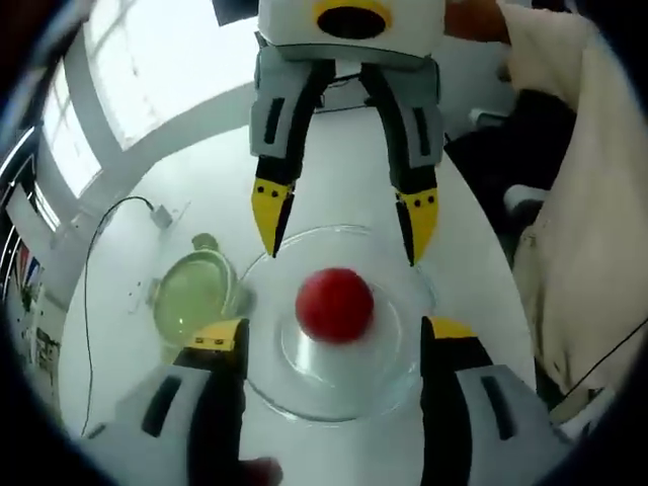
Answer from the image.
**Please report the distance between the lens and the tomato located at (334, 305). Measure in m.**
About 0.158 m.

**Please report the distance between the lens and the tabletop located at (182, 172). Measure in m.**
About 0.566 m.

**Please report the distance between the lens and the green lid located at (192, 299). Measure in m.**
About 0.244 m.

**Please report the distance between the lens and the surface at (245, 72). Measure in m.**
About 0.868 m.

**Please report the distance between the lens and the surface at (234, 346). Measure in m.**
About 0.076 m.

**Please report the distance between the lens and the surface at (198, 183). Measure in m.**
About 0.471 m.

